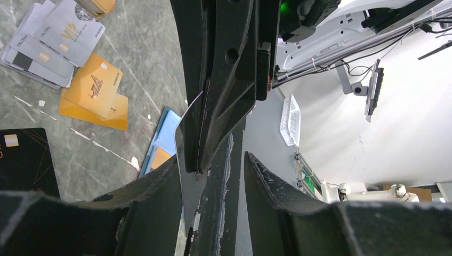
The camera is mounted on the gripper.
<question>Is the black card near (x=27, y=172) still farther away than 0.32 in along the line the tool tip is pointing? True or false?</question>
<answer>True</answer>
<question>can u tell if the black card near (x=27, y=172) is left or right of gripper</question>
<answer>Left</answer>
